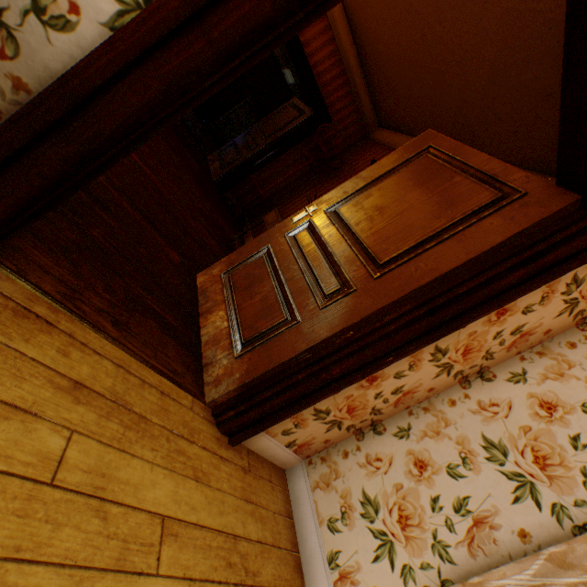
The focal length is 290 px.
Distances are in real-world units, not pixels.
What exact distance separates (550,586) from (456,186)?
6.53ft

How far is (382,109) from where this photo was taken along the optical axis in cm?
502

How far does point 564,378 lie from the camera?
5.75ft

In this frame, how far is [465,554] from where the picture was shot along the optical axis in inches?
58.1

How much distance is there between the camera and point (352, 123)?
547cm

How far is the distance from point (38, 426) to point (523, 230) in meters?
2.16

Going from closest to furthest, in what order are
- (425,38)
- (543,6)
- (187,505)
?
(187,505) < (543,6) < (425,38)

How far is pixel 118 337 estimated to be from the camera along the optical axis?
4.60ft

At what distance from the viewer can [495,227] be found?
1.55 metres

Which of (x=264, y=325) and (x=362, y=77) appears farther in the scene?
(x=362, y=77)

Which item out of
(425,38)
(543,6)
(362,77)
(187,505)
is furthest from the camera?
(362,77)

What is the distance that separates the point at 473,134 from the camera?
3324 mm

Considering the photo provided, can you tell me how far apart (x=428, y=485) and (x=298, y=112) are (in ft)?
20.1

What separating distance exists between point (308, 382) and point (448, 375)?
0.98m

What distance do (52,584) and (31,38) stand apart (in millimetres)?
1349

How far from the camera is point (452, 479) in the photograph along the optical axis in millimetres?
1693

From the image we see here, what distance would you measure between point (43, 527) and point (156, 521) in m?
0.40

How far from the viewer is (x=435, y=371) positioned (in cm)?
187

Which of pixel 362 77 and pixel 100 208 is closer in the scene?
pixel 100 208

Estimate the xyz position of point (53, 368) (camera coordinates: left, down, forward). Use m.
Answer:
(0.86, 0.27, 1.05)

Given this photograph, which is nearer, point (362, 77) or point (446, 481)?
point (446, 481)

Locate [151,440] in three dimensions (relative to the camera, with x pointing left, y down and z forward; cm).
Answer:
(61, 63, 126)

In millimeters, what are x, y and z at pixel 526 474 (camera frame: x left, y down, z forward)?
(-1235, 963, 1560)
